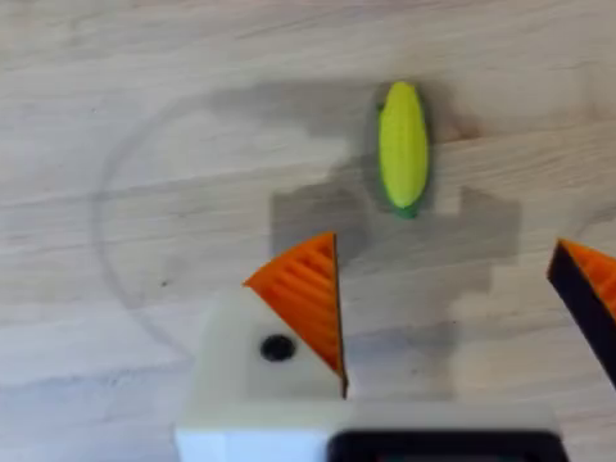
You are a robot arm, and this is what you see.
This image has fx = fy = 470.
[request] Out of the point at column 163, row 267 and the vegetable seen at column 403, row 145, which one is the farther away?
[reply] The point at column 163, row 267
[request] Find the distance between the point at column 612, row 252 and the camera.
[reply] 34.5 centimetres
